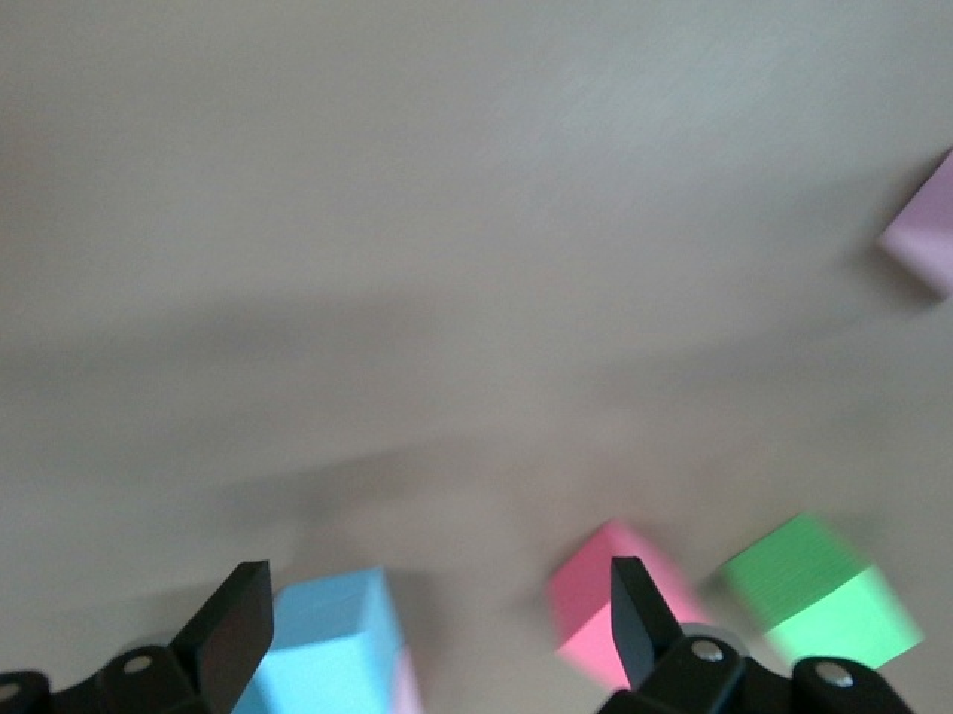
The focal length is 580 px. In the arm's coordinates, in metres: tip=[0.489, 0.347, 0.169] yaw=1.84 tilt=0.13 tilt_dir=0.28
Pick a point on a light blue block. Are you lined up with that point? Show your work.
Light blue block: pixel (329, 662)
Where the gripper would land: (457, 392)
Offset right in the image ≈ -0.068 m
Offset up in the image ≈ -0.130 m
Image right, in the arm's axes = (cos(yaw), sin(yaw)) = (cos(1.84), sin(1.84)) = (-0.266, 0.964)
Image up, in the arm's axes = (-sin(yaw), cos(yaw)) = (-0.964, -0.266)
Move = offset right * image right + offset up * image up = -0.068 * (-0.266, 0.964) + (-0.130) * (-0.964, -0.266) = (0.143, -0.031) m
Goal = tip + move = (0.489, 0.347) + (0.143, -0.031) = (0.632, 0.316) m
Length of the move = sqrt(0.143^2 + (-0.031)^2) = 0.146 m
Lined up (within 0.02 m)? 0.146 >= 0.02, so no
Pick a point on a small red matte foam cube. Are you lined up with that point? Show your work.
Small red matte foam cube: pixel (581, 583)
Where the gripper would land: (457, 392)
Offset right in the image ≈ 0.070 m
Offset up in the image ≈ -0.110 m
Image right, in the arm's axes = (cos(yaw), sin(yaw)) = (cos(1.84), sin(1.84)) = (-0.266, 0.964)
Image up, in the arm's axes = (-sin(yaw), cos(yaw)) = (-0.964, -0.266)
Move = offset right * image right + offset up * image up = 0.070 * (-0.266, 0.964) + (-0.110) * (-0.964, -0.266) = (0.087, 0.097) m
Goal = tip + move = (0.489, 0.347) + (0.087, 0.097) = (0.576, 0.444) m
Length of the move = sqrt(0.087^2 + 0.097^2) = 0.130 m
Lined up (within 0.02 m)? 0.130 >= 0.02, so no
